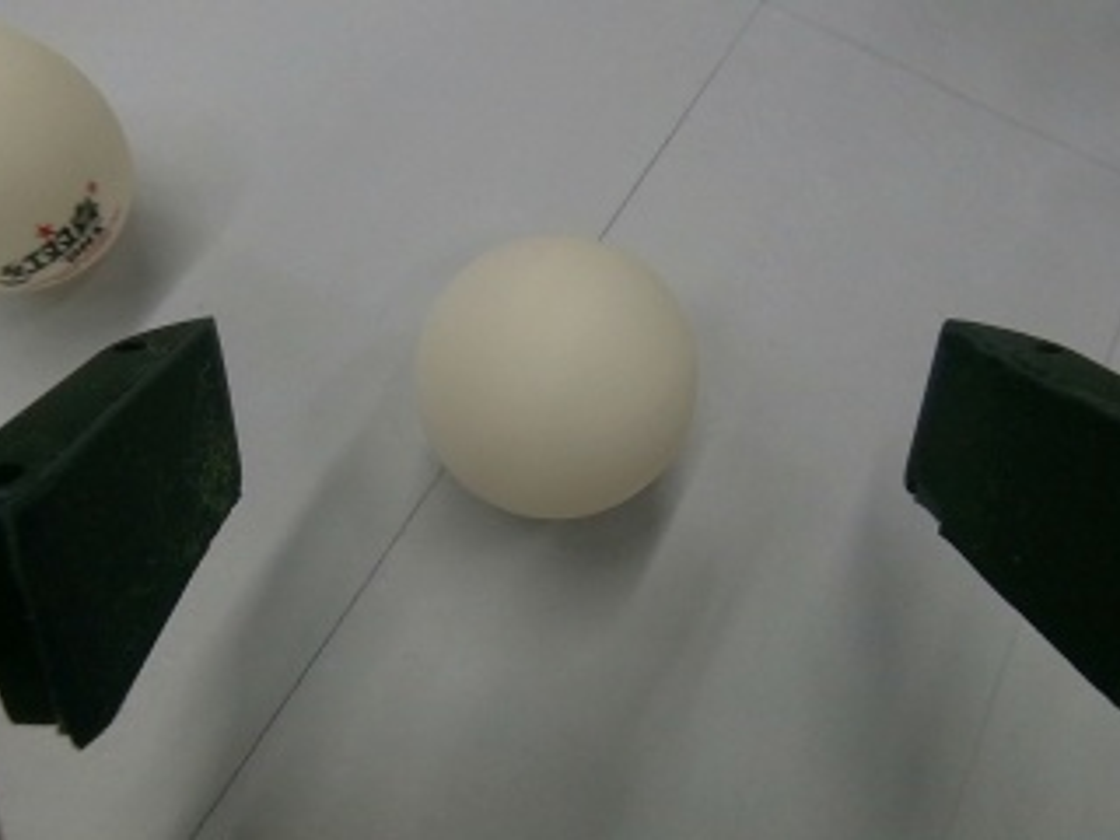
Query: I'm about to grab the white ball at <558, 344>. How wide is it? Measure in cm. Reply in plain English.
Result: Something like 3.7 centimetres.
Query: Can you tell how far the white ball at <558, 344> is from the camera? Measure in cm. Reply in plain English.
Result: Maybe 9.2 centimetres.
